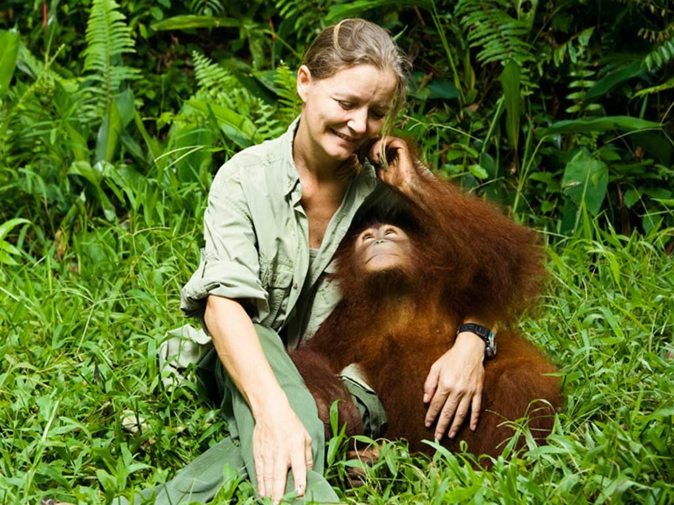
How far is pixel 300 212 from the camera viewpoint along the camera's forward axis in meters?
2.70

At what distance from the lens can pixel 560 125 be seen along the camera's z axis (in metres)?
3.80

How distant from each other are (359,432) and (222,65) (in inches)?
102

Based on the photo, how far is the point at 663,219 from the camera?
388 cm

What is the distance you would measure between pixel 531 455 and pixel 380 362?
567mm

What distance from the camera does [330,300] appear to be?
2855 millimetres

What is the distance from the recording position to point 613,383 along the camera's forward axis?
105 inches

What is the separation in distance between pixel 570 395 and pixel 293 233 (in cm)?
89

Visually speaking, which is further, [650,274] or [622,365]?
[650,274]

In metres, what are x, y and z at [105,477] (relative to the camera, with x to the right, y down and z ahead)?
(-0.55, 0.54, 2.32)

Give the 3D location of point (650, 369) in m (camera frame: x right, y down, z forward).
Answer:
(0.86, 0.32, 2.67)

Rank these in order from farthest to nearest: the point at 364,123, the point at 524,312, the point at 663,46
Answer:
the point at 663,46 > the point at 524,312 > the point at 364,123

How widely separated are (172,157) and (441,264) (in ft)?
5.89

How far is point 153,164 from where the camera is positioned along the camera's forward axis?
430 centimetres

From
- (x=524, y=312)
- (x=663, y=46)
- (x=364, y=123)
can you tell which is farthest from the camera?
(x=663, y=46)

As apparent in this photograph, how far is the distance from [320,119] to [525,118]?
189 cm

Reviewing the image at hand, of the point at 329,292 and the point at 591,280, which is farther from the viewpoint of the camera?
the point at 591,280

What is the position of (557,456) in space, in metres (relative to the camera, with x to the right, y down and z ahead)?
(0.53, 0.49, 2.33)

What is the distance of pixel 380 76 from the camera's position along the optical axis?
8.09 feet

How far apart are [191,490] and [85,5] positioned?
3455 millimetres

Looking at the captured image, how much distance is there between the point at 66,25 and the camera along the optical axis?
201 inches

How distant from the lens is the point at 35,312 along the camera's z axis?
329 cm
